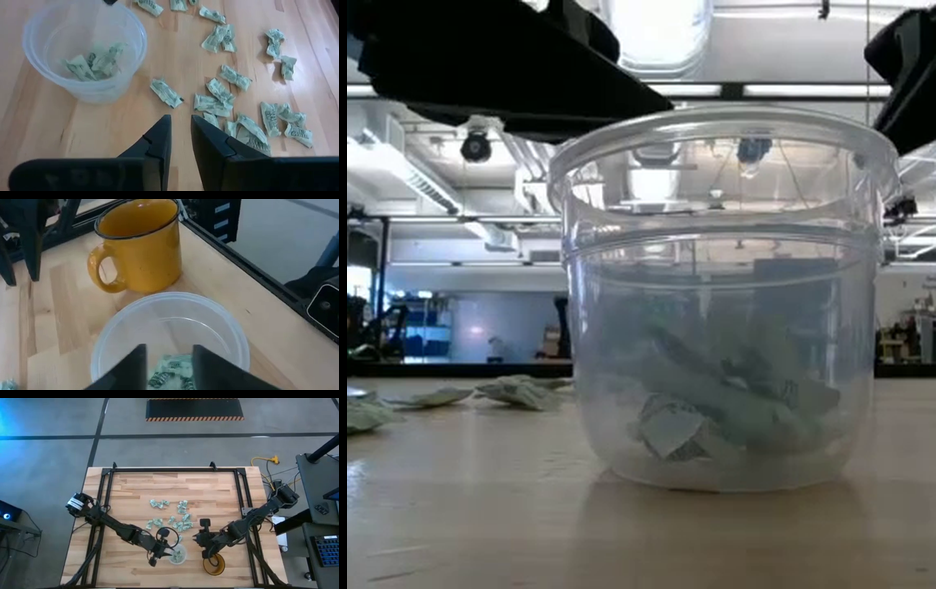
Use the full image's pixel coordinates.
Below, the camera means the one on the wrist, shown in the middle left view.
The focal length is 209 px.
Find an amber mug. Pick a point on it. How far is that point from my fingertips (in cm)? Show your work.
Where the fingertips would meet: at (170, 353), depth ≈ 11.0 cm
Amber mug: at (143, 244), depth ≈ 24.0 cm
Ahead = object depth - fingertip depth = 24.0 - 11.0 = 13.0 cm
Right of the fingertips ≈ -1.9 cm
Down from the fingertips ≈ -10.2 cm
Total distance = √(ahead² + right² + down²) = √(13.0² + (-1.9)² + (-10.2)²) = 16.6 cm
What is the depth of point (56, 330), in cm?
29.3
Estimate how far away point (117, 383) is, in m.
0.07
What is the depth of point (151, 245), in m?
0.24
